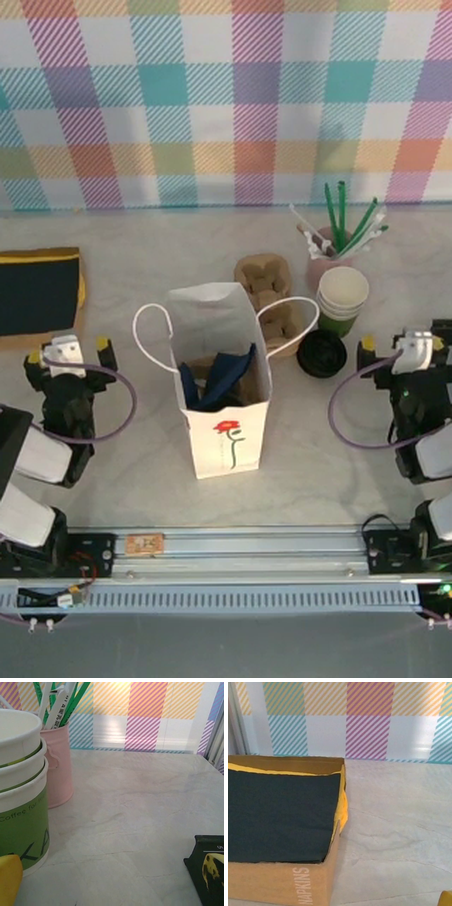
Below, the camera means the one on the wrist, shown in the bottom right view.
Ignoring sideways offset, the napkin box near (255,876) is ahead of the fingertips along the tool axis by 72 mm.
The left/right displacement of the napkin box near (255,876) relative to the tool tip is 52 mm to the left.
